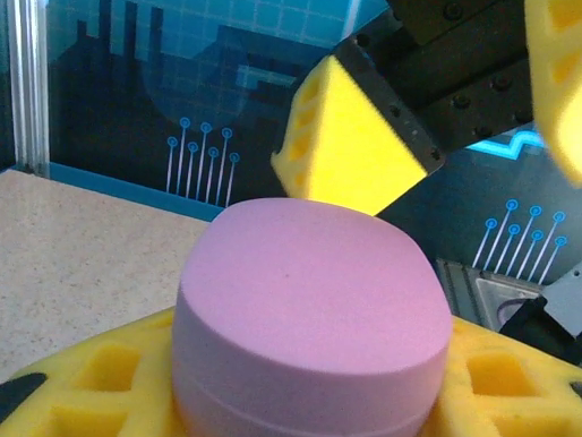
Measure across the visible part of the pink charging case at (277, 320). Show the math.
Real span ≈ 3.6 cm
Edges: (174, 320), (451, 320)
Span in pixels = 451 - 174 = 277 px
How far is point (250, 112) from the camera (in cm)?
70.0
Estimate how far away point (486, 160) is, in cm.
66.1
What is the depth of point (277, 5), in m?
0.635
